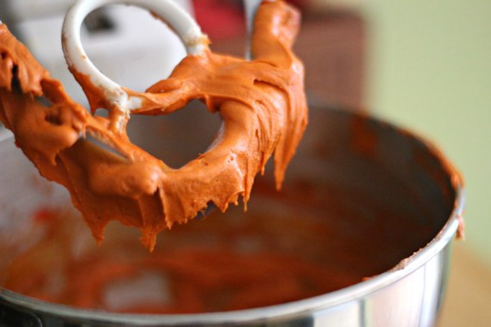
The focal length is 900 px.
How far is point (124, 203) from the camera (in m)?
0.545
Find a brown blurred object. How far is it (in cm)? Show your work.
Position in the image: (324, 56)
Endpoints: (203, 26), (363, 68)
Apparent size = sqrt((363 - 203)^2 + (68 - 26)^2) = 165 px
Real size ≈ 17.0 cm
Depth = focal length * real size / apparent size = 900 * 17.0 / 165 = 92.7 cm
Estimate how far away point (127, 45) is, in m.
0.740
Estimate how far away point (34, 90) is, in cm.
52.8
